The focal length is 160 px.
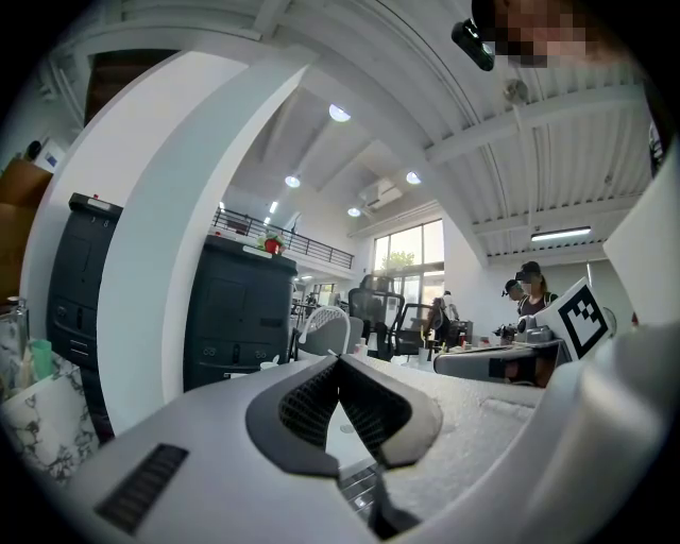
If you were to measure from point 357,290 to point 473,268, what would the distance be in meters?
4.644

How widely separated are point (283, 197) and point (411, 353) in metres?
6.397

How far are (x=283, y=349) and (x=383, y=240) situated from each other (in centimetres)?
698.3

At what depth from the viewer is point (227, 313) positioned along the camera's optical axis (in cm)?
59.5

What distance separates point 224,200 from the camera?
488.7 cm

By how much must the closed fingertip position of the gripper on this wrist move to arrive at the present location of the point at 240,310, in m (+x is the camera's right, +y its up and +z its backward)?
(-0.438, -0.115, -0.522)

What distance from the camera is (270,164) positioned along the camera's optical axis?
471.8 cm

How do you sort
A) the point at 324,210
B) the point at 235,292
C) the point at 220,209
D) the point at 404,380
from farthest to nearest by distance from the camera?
the point at 324,210
the point at 220,209
the point at 235,292
the point at 404,380

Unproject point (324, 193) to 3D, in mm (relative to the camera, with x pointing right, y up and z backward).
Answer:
(-584, 3268, -6252)

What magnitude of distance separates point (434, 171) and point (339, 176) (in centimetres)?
464.0

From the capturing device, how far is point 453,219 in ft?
7.287

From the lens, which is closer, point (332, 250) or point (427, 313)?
point (427, 313)

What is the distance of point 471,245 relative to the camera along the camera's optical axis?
9.499ft

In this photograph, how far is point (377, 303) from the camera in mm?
1405

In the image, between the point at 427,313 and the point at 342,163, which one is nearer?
the point at 427,313

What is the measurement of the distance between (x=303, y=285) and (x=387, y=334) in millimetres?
6045

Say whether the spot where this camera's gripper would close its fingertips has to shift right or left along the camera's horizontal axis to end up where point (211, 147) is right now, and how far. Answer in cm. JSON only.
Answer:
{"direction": "left", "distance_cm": 39.6}

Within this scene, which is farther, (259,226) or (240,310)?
(259,226)

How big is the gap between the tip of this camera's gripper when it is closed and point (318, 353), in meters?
0.929

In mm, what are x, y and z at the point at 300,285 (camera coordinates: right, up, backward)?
(-1718, -572, -7023)

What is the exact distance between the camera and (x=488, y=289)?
11.680ft

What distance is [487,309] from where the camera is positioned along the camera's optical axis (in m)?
3.485

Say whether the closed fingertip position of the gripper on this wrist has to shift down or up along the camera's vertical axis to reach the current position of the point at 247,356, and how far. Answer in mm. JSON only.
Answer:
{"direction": "down", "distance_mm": 327}

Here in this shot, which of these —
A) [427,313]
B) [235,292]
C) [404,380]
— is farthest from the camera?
[427,313]

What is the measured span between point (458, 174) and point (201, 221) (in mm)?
2615

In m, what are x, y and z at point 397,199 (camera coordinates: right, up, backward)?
(2.376, 2.949, -5.903)

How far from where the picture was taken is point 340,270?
7447 millimetres
